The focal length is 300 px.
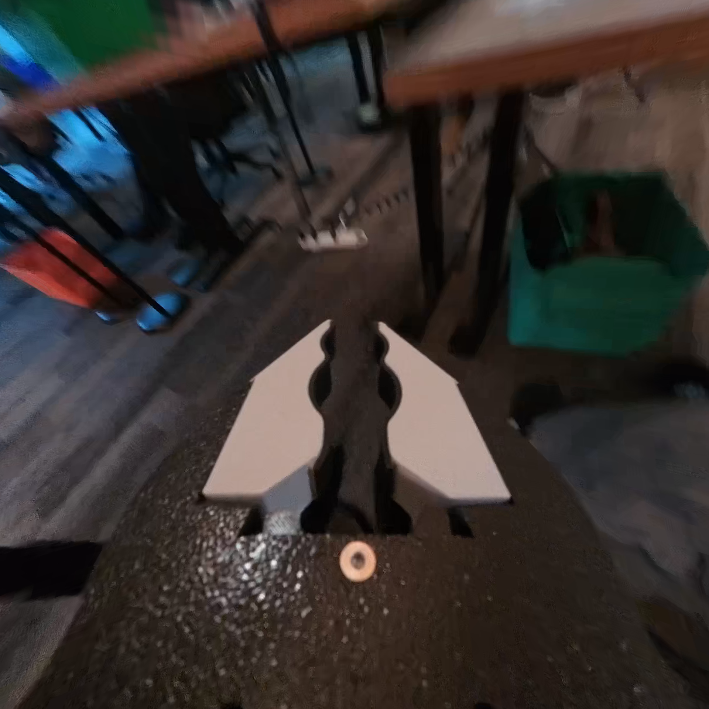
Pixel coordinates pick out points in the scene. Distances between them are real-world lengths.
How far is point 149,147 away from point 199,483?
1.595 m

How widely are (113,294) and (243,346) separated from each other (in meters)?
0.960

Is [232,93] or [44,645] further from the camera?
[232,93]

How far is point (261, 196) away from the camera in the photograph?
1.901 meters

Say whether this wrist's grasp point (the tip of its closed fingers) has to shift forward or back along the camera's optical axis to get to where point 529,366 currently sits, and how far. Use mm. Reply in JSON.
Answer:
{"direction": "forward", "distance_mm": 656}

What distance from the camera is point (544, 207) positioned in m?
0.882

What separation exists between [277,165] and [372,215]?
3.726 feet

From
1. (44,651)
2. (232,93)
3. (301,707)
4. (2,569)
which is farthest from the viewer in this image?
(232,93)

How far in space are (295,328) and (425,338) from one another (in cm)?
49.3

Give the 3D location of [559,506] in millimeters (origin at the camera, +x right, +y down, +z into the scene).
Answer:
(42, 31, 62)

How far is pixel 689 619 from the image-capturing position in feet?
0.796

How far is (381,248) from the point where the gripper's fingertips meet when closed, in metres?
1.217

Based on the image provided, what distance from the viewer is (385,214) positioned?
1.423 metres

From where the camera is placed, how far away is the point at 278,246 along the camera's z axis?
59.49 inches

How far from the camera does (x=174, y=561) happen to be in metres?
0.053

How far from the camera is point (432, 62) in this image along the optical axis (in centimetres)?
31.6

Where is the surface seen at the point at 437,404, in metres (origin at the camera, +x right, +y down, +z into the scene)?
(0.024, 0.015, 0.087)

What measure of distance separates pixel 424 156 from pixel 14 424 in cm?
183.0

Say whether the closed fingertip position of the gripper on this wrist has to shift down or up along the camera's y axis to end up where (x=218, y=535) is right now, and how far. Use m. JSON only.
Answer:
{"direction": "down", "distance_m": 0.049}

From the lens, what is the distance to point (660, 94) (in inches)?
56.84

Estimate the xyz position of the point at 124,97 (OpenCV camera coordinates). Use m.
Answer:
(-0.433, -0.484, 0.560)

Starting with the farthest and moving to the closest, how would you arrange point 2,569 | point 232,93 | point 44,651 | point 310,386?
point 232,93 > point 44,651 > point 2,569 > point 310,386

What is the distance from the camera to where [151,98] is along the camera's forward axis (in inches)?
46.21

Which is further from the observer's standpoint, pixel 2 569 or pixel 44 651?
pixel 44 651

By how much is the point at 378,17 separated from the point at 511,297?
66.5cm

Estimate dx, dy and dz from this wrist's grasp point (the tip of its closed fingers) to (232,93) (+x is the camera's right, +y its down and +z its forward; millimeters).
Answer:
(-685, -1455, 1522)

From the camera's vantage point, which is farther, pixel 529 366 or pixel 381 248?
pixel 381 248
